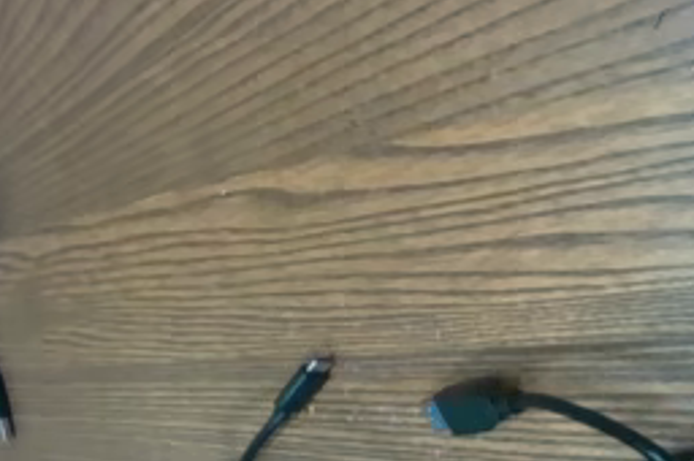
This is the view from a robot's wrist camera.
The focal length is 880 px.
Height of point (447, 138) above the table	0 in
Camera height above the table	9 in
